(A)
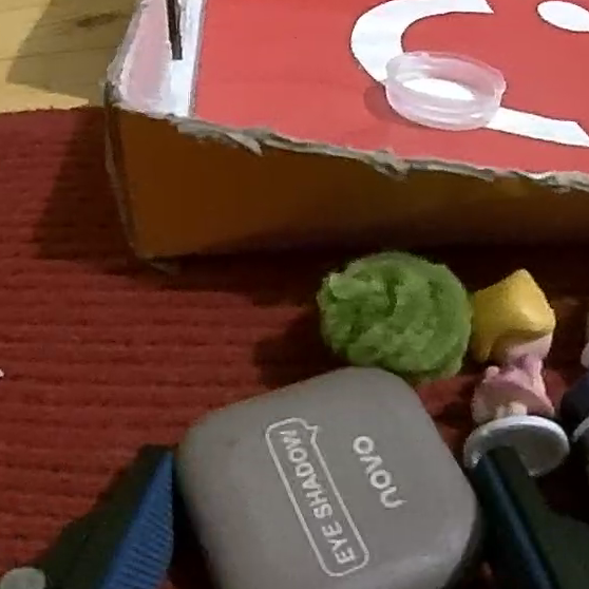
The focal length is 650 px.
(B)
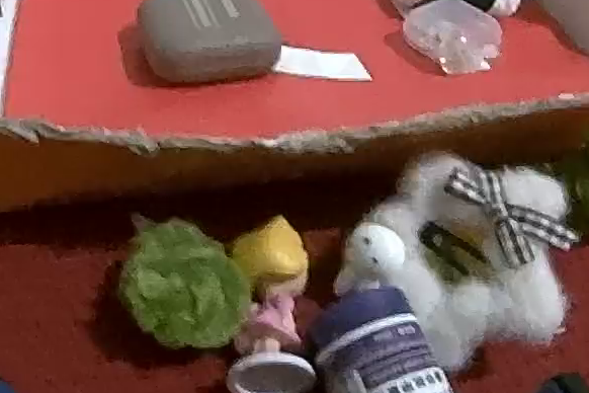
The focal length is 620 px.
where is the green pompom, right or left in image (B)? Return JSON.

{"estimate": "left"}

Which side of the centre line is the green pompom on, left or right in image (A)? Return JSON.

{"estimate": "right"}

